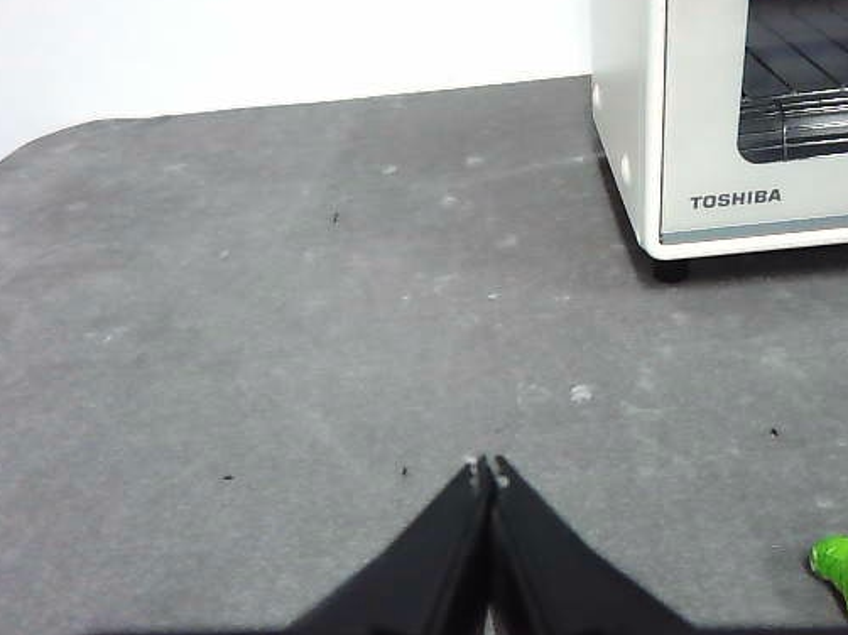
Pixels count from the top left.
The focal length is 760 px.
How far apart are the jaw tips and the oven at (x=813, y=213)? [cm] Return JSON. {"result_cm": 29.4}
